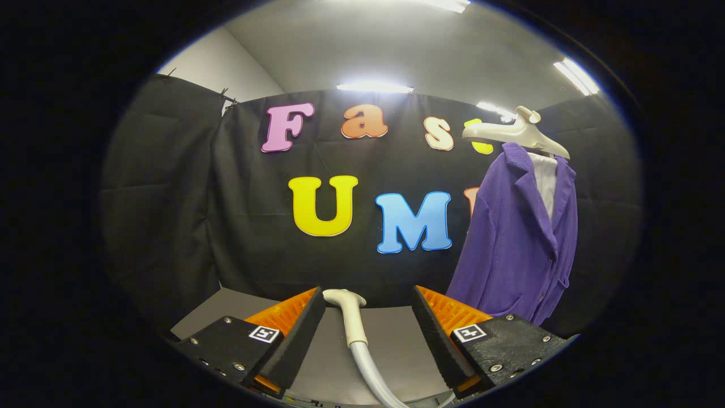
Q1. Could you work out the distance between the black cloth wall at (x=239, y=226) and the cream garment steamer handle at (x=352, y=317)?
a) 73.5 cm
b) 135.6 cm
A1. a) 73.5 cm

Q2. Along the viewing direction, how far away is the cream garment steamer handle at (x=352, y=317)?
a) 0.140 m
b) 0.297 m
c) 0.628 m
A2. b) 0.297 m

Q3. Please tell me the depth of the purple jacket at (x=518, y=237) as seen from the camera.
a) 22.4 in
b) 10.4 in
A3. b) 10.4 in

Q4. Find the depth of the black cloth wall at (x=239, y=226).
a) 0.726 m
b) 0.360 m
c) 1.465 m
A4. a) 0.726 m

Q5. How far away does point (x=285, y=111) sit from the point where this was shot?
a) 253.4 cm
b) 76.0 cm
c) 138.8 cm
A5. b) 76.0 cm

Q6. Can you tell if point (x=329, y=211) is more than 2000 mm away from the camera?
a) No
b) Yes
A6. a) No

